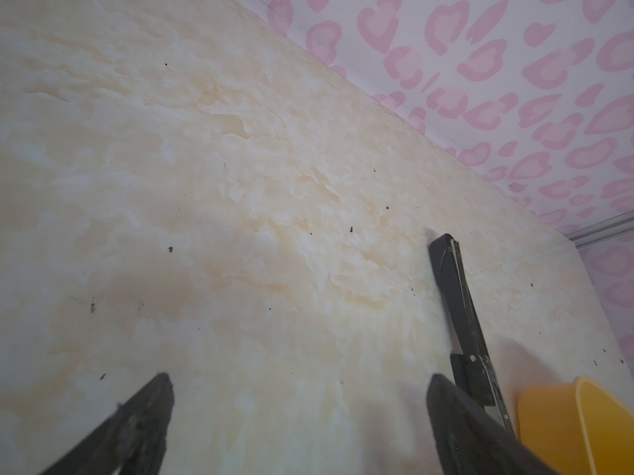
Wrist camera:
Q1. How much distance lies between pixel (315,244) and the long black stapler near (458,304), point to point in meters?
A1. 0.189

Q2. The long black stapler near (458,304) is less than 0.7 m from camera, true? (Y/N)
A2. Y

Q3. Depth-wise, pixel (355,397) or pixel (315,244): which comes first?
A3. pixel (355,397)

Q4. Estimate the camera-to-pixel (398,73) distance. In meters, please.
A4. 0.473

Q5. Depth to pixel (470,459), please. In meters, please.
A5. 0.077

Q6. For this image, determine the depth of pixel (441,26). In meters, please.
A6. 0.417

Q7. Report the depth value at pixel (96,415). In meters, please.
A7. 0.141

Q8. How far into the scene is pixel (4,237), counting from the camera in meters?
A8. 0.147

